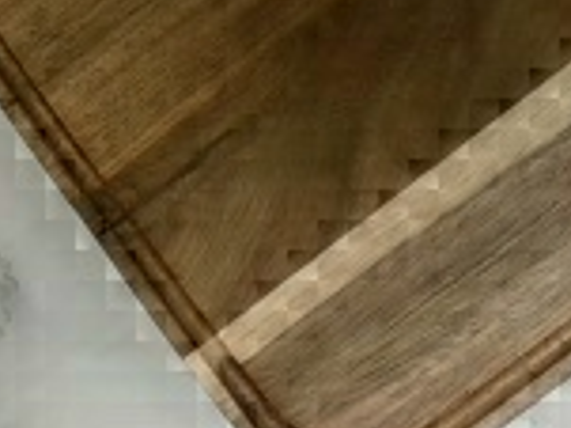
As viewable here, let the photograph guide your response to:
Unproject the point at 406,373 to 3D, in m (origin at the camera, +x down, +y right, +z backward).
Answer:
(0.058, 0.045, -0.435)

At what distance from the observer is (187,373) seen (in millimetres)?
459

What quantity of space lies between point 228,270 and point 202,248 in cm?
1.3

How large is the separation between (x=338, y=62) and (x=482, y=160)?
0.218ft

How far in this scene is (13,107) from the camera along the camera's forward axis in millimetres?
470

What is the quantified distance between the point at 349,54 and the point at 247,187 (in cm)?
6.4

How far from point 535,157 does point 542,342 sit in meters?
0.068

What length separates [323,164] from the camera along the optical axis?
0.442m

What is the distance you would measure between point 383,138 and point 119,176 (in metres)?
0.104

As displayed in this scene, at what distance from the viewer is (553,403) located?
436mm

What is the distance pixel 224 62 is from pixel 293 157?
0.046m

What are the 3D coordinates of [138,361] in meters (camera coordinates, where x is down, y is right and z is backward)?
(0.057, -0.057, -0.463)

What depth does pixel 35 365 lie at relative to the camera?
470 millimetres

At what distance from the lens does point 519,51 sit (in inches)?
17.03

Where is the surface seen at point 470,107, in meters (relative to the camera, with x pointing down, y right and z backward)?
(-0.040, 0.070, -0.434)

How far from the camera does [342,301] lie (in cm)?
43.8

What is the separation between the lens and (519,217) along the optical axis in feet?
1.412

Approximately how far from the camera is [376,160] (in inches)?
17.27
